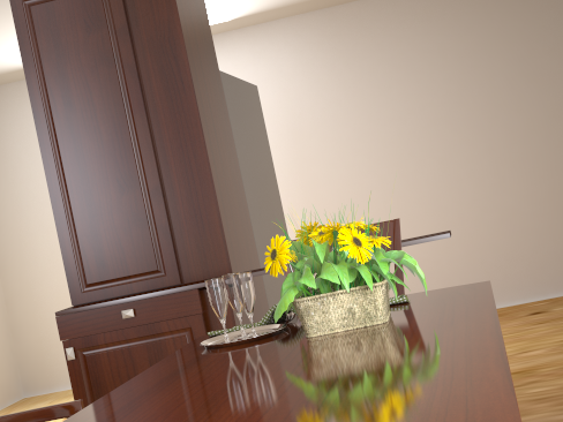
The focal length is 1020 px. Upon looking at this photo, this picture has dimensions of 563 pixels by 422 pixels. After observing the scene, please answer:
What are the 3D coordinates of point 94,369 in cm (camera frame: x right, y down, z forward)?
(-78, 66, 431)

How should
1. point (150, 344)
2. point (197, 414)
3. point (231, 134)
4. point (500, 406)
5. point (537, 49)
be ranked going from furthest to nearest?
point (537, 49) → point (231, 134) → point (150, 344) → point (197, 414) → point (500, 406)

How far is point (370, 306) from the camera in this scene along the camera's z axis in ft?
6.79

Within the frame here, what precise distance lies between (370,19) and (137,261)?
377cm

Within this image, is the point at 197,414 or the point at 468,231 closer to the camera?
the point at 197,414

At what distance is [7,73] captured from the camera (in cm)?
767

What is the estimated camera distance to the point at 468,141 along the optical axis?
748cm

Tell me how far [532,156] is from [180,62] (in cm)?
377

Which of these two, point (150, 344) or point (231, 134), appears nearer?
point (150, 344)

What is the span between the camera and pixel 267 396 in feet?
5.04

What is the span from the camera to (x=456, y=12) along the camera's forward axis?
746cm

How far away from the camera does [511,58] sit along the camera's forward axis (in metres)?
7.40

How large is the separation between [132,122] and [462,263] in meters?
3.76

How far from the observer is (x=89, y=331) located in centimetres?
432

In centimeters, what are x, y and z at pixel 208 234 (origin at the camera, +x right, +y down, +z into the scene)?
(-31, 10, 440)

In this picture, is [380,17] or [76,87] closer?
[76,87]

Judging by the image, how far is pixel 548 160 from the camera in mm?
7378

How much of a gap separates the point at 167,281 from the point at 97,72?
96 cm

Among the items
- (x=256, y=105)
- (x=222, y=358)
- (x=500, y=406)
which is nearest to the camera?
(x=500, y=406)

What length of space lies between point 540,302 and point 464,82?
1.70 m

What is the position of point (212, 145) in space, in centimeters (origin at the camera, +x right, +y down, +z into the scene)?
(-30, -29, 450)

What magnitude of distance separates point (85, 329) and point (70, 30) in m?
1.29

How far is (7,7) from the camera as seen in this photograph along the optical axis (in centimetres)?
572
